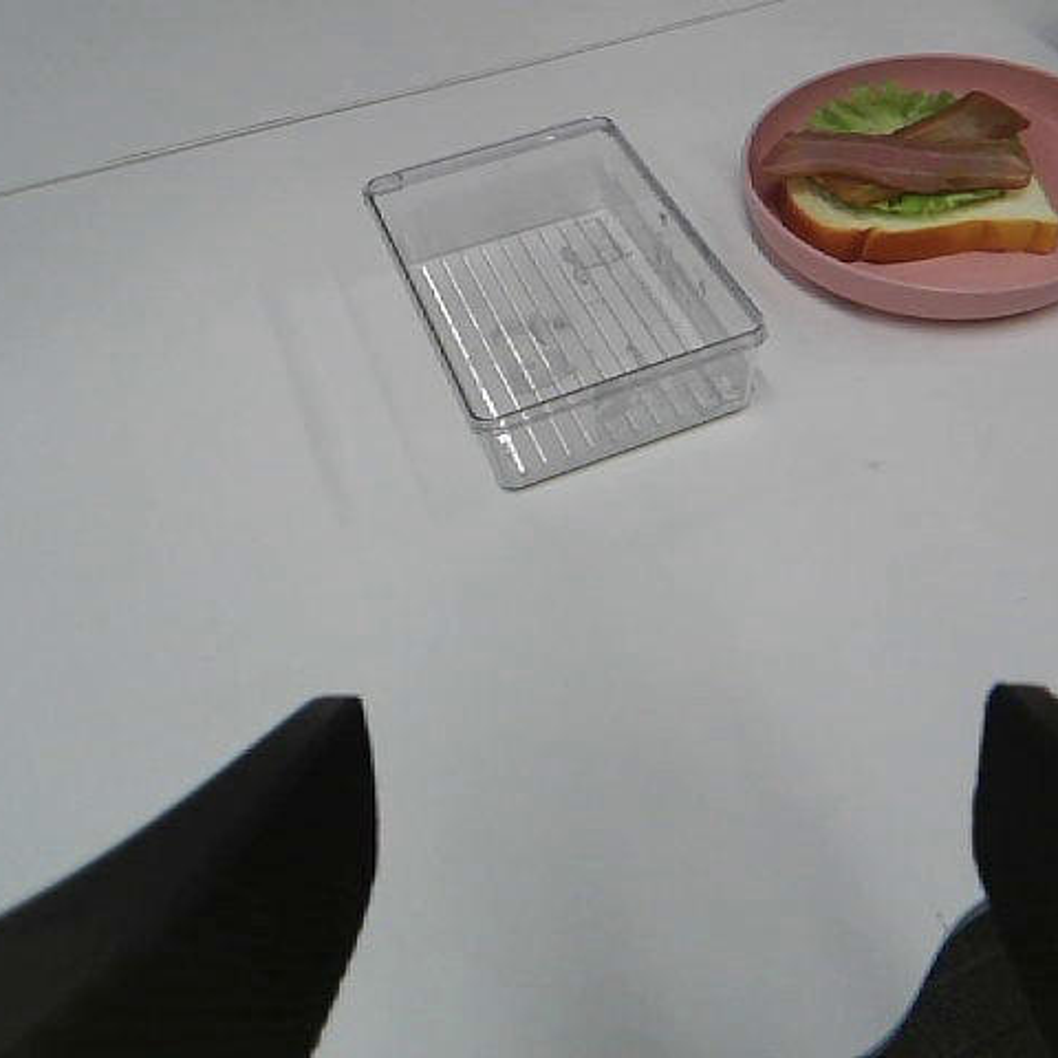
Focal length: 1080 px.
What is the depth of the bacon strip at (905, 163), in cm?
55.6
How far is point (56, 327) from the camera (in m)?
0.55
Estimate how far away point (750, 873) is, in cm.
36.0
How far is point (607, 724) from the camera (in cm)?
39.7
